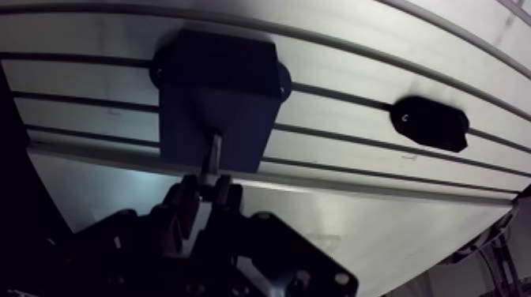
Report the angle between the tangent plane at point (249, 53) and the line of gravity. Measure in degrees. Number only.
4
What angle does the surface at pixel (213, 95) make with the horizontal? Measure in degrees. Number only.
3
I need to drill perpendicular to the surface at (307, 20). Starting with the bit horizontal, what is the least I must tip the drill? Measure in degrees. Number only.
90
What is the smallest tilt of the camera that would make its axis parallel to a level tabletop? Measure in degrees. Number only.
44
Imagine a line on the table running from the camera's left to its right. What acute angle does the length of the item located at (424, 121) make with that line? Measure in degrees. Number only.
0
